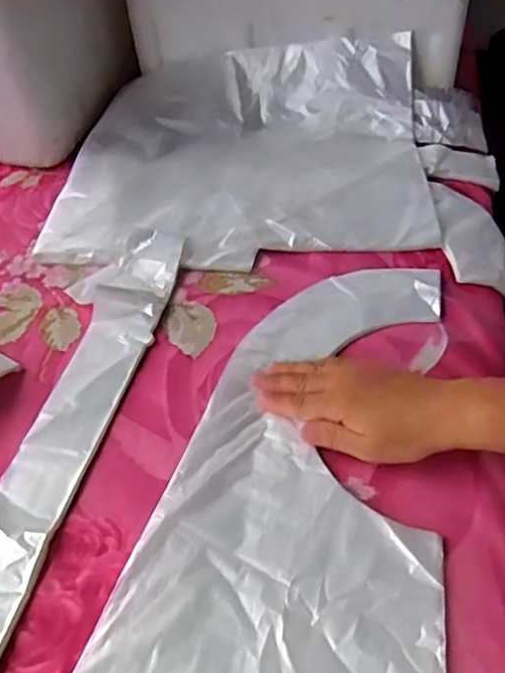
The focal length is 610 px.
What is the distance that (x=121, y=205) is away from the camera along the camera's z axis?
2.017ft

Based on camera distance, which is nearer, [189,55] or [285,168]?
[285,168]

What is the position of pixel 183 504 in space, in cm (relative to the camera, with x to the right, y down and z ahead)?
(-4.6, 11.3, 42.0)

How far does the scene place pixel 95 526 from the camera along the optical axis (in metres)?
0.424

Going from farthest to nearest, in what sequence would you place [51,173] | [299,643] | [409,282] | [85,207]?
[51,173] → [85,207] → [409,282] → [299,643]

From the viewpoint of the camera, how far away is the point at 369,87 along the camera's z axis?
671 mm

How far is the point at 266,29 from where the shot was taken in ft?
2.222

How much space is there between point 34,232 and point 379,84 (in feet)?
1.343

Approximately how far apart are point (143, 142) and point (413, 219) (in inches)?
12.40

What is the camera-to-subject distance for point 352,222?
603 millimetres

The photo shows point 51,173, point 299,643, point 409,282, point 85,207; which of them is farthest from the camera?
point 51,173

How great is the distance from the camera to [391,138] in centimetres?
68.2

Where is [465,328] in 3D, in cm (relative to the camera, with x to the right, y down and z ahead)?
(18.4, -0.7, 50.9)

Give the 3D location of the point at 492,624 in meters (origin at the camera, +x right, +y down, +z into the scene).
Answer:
(0.145, 0.174, 0.363)

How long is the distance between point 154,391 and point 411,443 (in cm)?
20.9

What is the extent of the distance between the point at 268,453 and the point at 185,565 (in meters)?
0.095

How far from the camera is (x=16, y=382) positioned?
1.669ft

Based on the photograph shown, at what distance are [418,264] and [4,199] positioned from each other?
1.451 ft

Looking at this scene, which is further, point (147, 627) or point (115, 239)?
point (115, 239)

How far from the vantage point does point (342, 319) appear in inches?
20.45

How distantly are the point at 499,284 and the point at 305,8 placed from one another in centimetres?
37.5

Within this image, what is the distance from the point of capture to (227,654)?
1.195ft

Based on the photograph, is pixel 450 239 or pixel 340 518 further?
pixel 450 239
